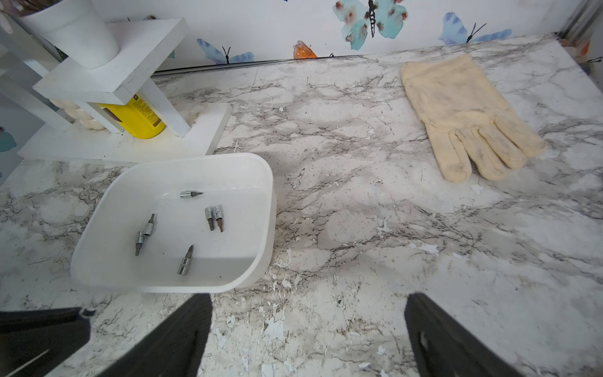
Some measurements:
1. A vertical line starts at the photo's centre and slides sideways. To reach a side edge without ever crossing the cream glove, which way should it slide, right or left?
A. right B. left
B
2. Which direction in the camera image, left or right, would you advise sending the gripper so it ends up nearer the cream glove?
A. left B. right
B
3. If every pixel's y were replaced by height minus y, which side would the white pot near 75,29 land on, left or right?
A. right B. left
B
